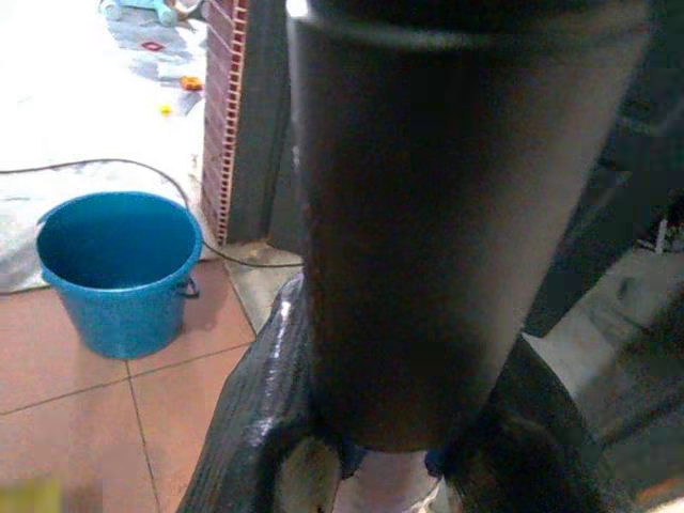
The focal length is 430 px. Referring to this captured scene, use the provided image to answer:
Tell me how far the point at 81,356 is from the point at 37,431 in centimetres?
14.8

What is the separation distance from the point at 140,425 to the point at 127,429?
22 millimetres

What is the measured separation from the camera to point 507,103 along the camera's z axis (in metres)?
0.047

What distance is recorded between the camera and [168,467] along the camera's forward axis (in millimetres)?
767

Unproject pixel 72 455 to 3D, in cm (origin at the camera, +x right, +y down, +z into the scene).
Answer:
(-46.6, 35.2, 74.9)

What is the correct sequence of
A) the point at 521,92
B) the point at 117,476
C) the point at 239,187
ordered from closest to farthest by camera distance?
the point at 521,92 < the point at 117,476 < the point at 239,187

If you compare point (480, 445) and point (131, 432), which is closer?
point (480, 445)

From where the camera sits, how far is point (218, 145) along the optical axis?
99.2 centimetres

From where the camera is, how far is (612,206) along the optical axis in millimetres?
951

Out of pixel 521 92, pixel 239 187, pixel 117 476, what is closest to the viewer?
pixel 521 92

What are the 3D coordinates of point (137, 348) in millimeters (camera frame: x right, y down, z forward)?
(-406, 193, 861)

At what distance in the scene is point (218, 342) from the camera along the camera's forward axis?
95.2cm

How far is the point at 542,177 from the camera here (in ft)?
0.163

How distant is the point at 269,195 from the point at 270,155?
0.390 ft

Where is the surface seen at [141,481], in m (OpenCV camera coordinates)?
(-0.344, 0.395, 0.745)

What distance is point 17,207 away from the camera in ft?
3.565

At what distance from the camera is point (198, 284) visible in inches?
41.38

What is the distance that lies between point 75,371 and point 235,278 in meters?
0.392

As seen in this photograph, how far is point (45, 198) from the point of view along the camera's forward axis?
1.133 metres

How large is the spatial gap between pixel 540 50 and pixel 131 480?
896mm

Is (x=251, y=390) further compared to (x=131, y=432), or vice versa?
(x=131, y=432)

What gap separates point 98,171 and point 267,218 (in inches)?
21.40

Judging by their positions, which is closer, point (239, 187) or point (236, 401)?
point (236, 401)
